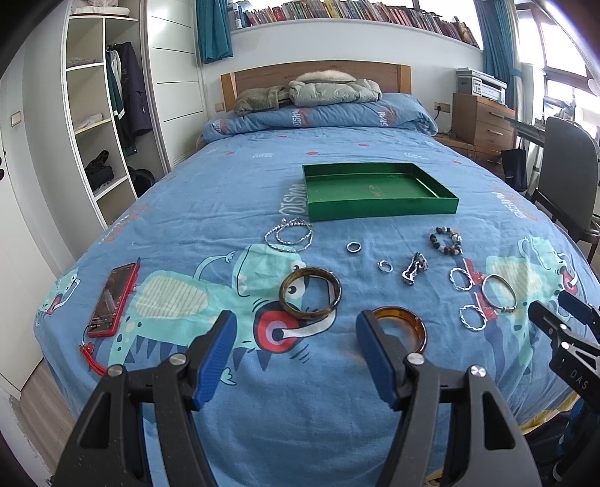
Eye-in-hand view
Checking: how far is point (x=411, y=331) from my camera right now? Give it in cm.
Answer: 21.7cm
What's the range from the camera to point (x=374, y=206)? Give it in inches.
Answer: 14.5in
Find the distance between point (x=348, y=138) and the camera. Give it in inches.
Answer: 36.8in
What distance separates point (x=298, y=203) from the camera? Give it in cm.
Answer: 44.0cm
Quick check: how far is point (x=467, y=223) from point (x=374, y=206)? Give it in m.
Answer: 0.194m
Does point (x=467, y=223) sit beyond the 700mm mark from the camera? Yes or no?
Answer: no
